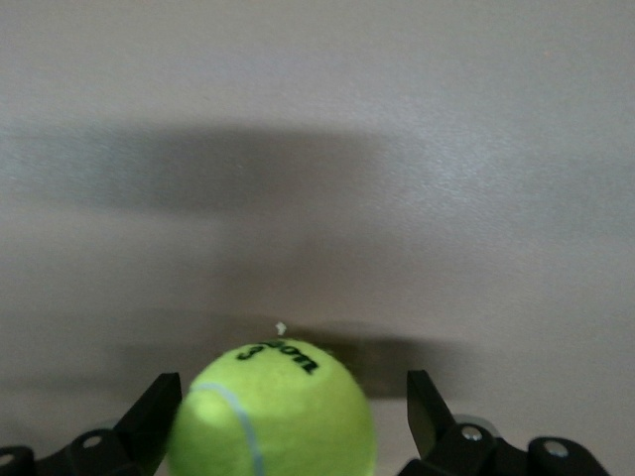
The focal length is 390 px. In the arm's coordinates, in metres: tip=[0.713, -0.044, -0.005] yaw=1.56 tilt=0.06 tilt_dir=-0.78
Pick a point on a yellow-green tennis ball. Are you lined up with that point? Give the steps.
Yellow-green tennis ball: pixel (274, 409)
Going straight down, the gripper lands at: (294, 379)
Offset right in the picture ≈ 0.000 m
Offset up in the picture ≈ 0.019 m (measured parallel to the ground, though from here the point appears below the landing spot)
Picture right, in the arm's axes = (cos(yaw), sin(yaw)) = (cos(1.56), sin(1.56)) = (0.011, 1.000)
Picture up, in the arm's axes = (-sin(yaw), cos(yaw)) = (-1.000, 0.011)
Move = offset right · picture right + offset up · picture up = 0.000 · (0.011, 1.000) + 0.019 · (-1.000, 0.011) = (-0.019, 0.000) m
Target = tip + move = (0.713, -0.044) + (-0.019, 0.000) = (0.694, -0.044) m
Length of the move = √((-0.019)² + 0.000²) = 0.019 m
Lined up (within 0.02 m)? 0.019 < 0.02, so yes
